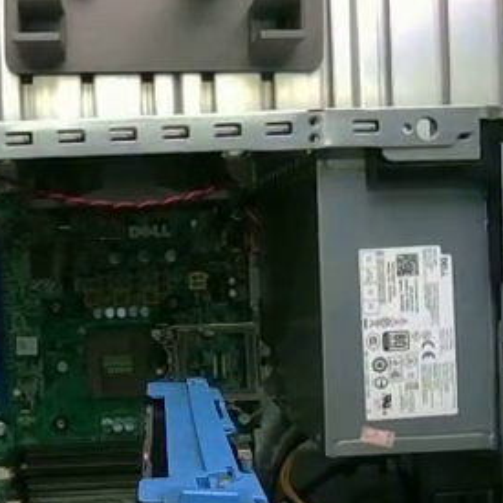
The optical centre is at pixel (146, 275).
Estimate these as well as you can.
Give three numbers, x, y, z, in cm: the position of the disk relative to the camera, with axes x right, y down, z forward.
(1.1, 4.1, 13.5)

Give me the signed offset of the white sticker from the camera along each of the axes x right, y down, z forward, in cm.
(11.6, 1.9, 32.5)

